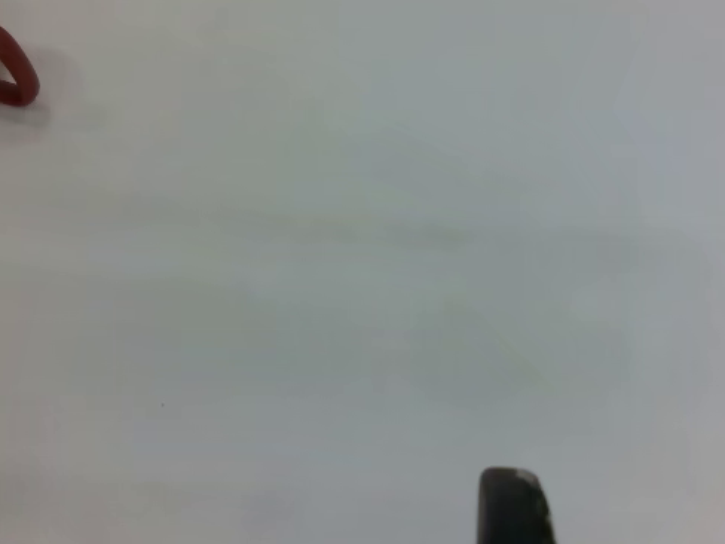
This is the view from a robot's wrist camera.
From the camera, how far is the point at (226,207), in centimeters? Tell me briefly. Looking through the camera, the point at (226,207) is about 54.7 cm away.
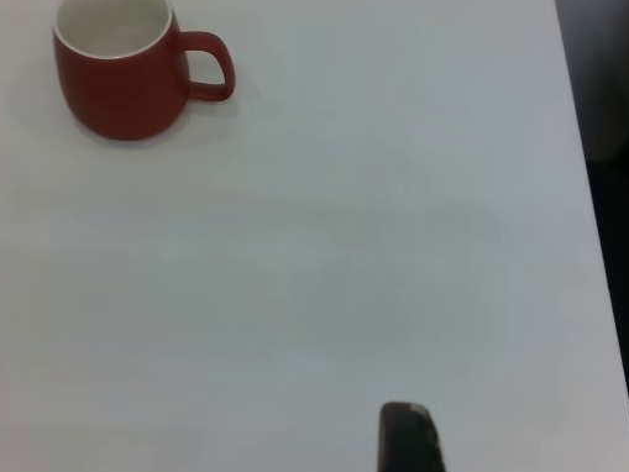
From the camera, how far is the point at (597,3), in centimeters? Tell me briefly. Looking through the camera, the point at (597,3) is about 93.3 cm away.
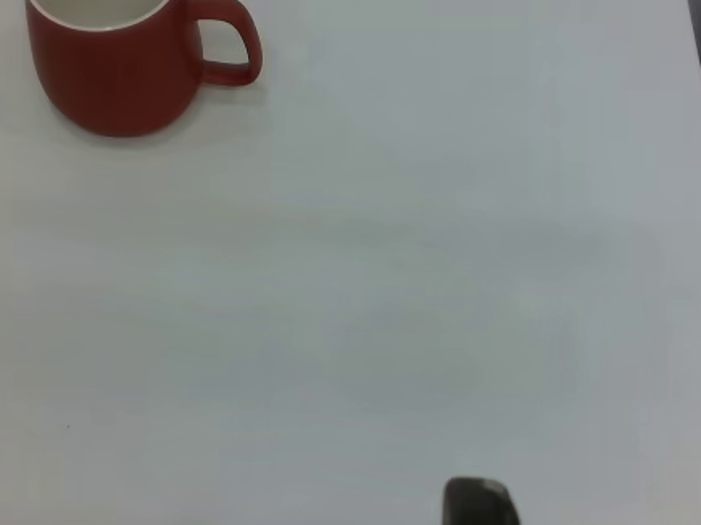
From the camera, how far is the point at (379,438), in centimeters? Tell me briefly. Looking through the camera, the point at (379,438) is about 48.3 cm away.
